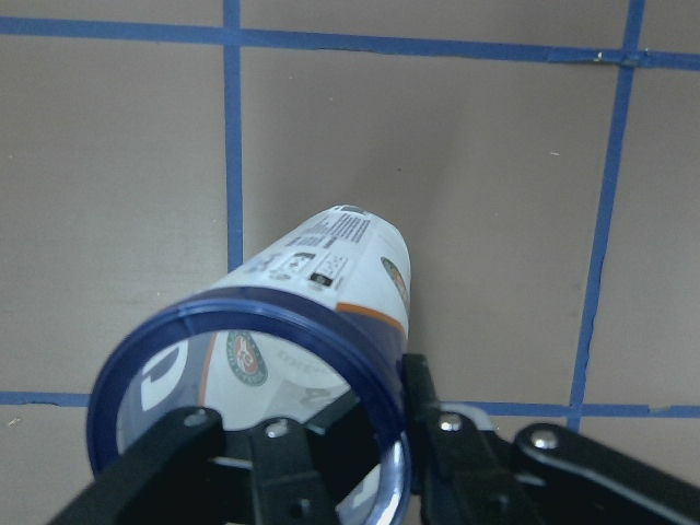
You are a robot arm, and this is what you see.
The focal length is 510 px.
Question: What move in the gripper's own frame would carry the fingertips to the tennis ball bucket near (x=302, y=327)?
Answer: left 25 millimetres, up 29 millimetres, back 29 millimetres

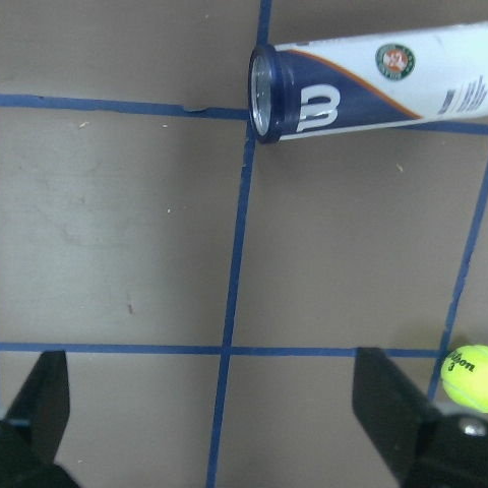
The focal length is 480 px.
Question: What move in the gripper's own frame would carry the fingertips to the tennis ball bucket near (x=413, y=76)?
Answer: right 164 millimetres, up 120 millimetres, forward 236 millimetres

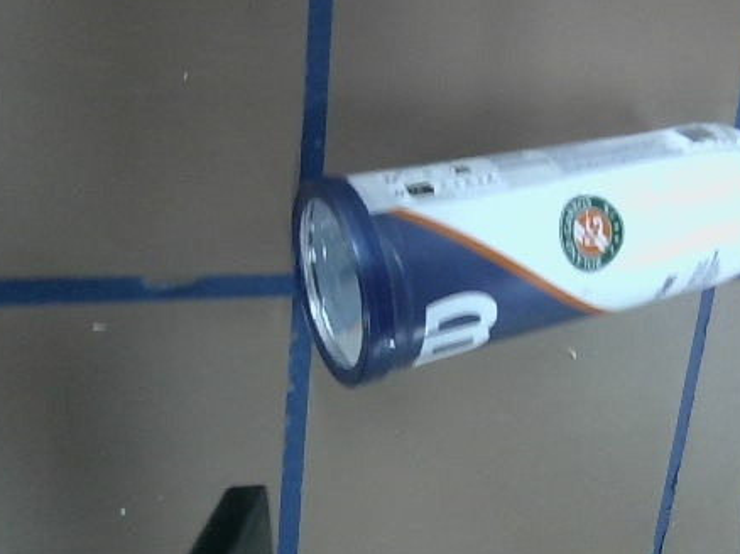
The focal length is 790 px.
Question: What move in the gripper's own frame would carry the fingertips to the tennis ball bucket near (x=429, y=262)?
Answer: left 21 millimetres, up 29 millimetres, forward 119 millimetres

